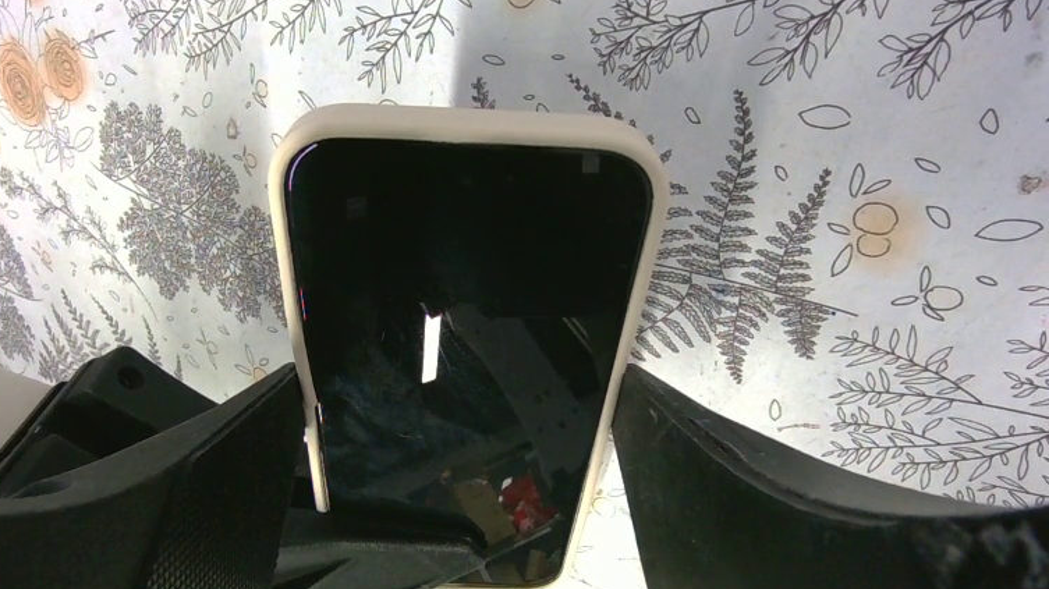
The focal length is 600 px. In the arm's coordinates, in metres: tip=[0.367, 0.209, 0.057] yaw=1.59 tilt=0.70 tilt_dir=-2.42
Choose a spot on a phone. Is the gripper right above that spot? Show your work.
Phone: pixel (468, 219)
Where the gripper would land: (460, 375)
Gap right in the image ≈ 0.013 m
Gap up in the image ≈ 0.045 m
Image right, in the arm's axes = (cos(yaw), sin(yaw)) = (cos(1.59), sin(1.59)) = (-0.019, 1.000)
Image up, in the arm's axes = (-sin(yaw), cos(yaw)) = (-1.000, -0.019)
Move = gap right · image right + gap up · image up = 0.013 · (-0.019, 1.000) + 0.045 · (-1.000, -0.019) = (-0.045, 0.012) m
Target = tip + move = (0.367, 0.209) + (-0.045, 0.012) = (0.322, 0.221) m
Distance to move = √((-0.045)² + 0.012²) = 0.047 m
Lined up (within 0.02 m)? 0.047 ≥ 0.02, so no
